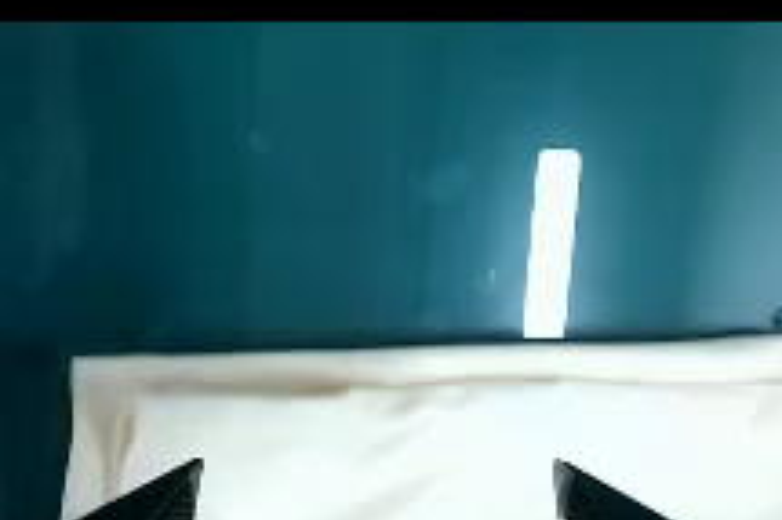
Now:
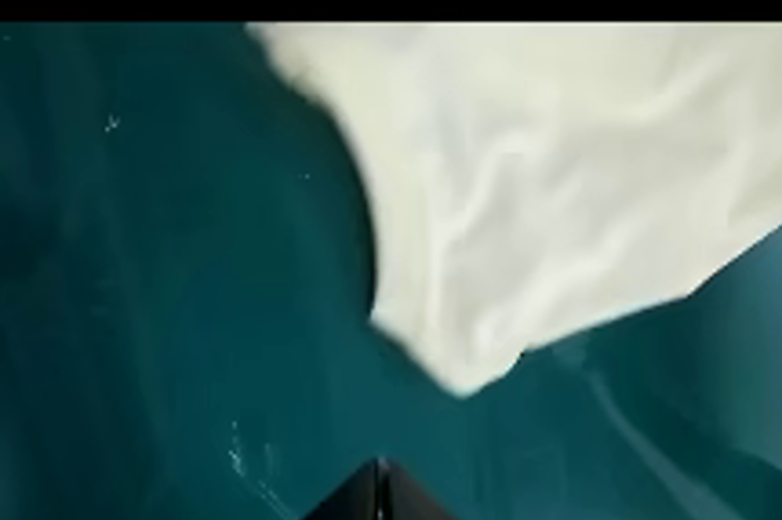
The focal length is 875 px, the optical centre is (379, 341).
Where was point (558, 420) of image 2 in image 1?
out of view
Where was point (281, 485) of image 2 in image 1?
out of view
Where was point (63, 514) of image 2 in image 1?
out of view
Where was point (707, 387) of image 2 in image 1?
out of view
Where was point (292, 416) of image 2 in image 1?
out of view
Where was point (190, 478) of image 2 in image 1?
out of view
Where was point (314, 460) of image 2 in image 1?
out of view
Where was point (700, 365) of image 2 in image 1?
out of view
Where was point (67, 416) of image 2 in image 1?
out of view
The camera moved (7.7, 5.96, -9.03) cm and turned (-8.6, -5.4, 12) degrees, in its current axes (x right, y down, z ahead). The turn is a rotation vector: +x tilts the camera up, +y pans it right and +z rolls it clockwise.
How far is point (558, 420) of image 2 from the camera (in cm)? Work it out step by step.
Match in image 1: out of view, so can't triangulate
Estimated depth ≈ 48.8 cm
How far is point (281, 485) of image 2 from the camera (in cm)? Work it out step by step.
Match in image 1: out of view, so can't triangulate
Estimated depth ≈ 41.8 cm
